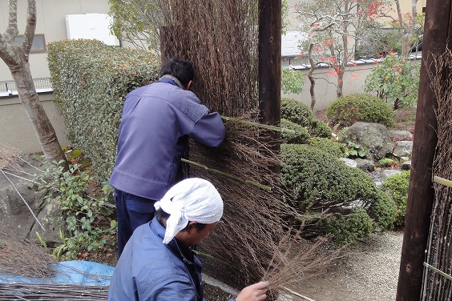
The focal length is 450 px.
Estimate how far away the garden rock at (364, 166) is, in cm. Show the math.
Endpoints: (356, 165), (375, 166)
Physical size ≈ 34.2 cm
Apparent size = √((375 - 356)² + (166 - 165)²) = 19 px
Depth = focal length × physical size / apparent size = 450 × 34.2 / 19 = 810.0 cm
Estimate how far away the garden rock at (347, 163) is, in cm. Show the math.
Endpoints: (339, 159), (357, 165)
Physical size ≈ 33.3 cm
Apparent size = √((357 - 339)² + (165 - 159)²) = 19 px
Depth = focal length × physical size / apparent size = 450 × 33.3 / 19 = 788.7 cm
